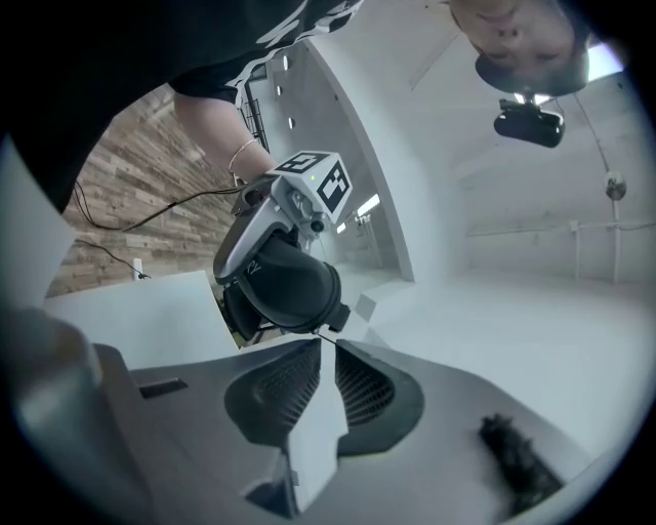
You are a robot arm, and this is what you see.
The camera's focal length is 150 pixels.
Which is closest to the camera between the case at (291, 287) and the spot at pixel (198, 316)? Tell me briefly. Answer: The case at (291, 287) is in front.
What's the depth of the spot at pixel (313, 147) in this frame in metres? No need to be exact. Tell me briefly. Answer: Approximately 6.0 m.
From the camera, how far is the spot at pixel (452, 242) in metres? No need to be exact. Tell me briefly. Answer: The spot at pixel (452, 242) sits about 1.7 m away.
I need to know if the spot at pixel (295, 278) is closer than 0.08 m to the camera. Answer: No.
